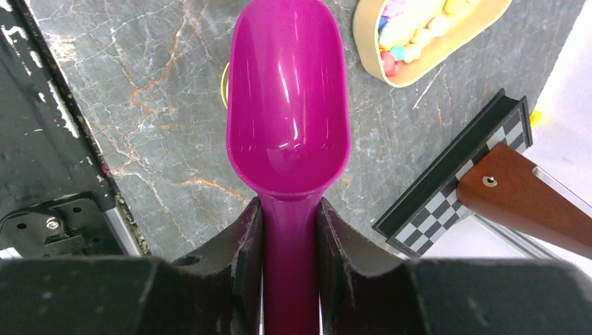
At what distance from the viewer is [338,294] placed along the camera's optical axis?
66 mm

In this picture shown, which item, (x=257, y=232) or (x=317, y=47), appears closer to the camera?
(x=257, y=232)

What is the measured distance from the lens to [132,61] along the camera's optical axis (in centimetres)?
23.2

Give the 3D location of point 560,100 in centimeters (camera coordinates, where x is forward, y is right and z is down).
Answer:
(55.7, 49.6, -12.7)

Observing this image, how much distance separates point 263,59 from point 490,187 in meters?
0.46

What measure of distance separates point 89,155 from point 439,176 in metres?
0.48

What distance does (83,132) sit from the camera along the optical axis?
0.810 feet

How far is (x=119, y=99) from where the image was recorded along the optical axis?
9.51 inches

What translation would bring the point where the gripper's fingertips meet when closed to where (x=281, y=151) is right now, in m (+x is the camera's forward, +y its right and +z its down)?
(0.004, -0.005, -0.026)

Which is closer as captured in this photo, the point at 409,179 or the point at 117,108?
the point at 117,108

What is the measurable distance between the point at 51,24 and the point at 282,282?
0.743ft

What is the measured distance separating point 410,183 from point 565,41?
0.35m

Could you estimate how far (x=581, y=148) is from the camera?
0.55 m

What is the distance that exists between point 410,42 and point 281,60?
0.801 ft

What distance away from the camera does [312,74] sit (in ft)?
0.52

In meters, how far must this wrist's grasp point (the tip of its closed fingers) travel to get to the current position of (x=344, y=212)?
0.33

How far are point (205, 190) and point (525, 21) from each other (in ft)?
1.62

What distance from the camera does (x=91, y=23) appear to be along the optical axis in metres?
0.21

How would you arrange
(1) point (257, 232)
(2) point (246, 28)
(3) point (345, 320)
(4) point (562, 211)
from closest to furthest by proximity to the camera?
(3) point (345, 320) → (1) point (257, 232) → (2) point (246, 28) → (4) point (562, 211)

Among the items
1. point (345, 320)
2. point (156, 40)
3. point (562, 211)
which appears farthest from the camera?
point (562, 211)

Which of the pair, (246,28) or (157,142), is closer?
(246,28)

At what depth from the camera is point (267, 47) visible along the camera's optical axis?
155 millimetres

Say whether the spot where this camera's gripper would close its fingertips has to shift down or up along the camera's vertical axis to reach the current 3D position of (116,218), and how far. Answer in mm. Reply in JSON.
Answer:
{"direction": "down", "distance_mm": 33}

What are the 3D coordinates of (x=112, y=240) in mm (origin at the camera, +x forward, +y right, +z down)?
(299, -182, 72)

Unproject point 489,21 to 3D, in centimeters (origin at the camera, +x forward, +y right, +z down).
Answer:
(33.0, 21.5, -16.2)

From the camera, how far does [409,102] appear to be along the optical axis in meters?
0.40

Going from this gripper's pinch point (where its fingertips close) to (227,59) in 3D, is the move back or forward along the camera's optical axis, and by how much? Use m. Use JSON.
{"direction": "forward", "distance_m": 0.115}
